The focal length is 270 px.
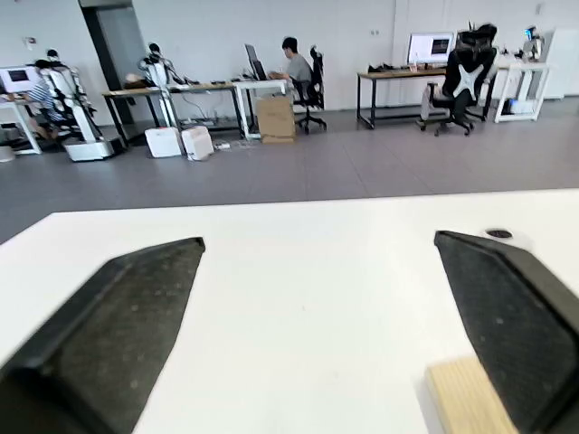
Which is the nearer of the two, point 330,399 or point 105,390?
point 105,390

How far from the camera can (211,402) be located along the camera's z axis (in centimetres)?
24.3

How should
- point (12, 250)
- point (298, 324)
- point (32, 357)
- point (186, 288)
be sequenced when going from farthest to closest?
1. point (12, 250)
2. point (298, 324)
3. point (186, 288)
4. point (32, 357)

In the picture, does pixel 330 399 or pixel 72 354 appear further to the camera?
pixel 330 399

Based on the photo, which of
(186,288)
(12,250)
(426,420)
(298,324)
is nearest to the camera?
(186,288)

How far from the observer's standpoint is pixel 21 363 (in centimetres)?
4.3

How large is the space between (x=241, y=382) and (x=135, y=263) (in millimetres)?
232

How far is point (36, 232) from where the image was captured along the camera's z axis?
0.556 meters

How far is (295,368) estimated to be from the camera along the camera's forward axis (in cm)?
26.2

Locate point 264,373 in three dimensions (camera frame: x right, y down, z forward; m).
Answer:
(-0.035, 0.135, 0.260)

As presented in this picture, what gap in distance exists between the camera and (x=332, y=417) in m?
0.225

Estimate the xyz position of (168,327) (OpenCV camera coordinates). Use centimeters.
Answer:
(-3.6, 2.6, 7.5)

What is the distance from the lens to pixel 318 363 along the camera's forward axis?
0.868 feet

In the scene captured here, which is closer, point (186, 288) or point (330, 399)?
point (186, 288)

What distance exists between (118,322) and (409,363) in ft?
0.871

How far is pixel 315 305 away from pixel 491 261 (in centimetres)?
27.7

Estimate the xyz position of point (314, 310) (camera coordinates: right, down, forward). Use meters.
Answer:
(0.016, 0.094, 0.324)

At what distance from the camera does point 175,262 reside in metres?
0.082

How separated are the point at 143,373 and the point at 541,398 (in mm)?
85

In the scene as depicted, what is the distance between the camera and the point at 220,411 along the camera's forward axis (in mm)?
236

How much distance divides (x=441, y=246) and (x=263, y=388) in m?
0.224

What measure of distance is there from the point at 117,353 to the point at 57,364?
1.2 cm

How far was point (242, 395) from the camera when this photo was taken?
0.245 metres
